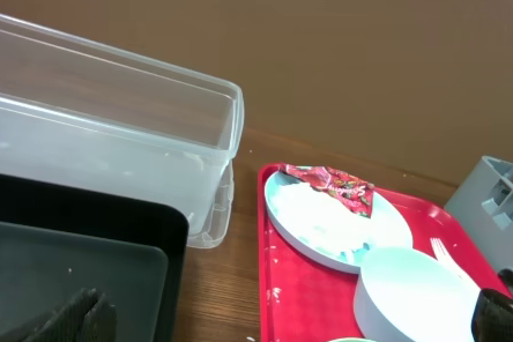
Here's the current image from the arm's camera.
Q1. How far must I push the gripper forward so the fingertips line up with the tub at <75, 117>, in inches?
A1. 7.5 in

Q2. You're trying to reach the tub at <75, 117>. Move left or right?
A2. left

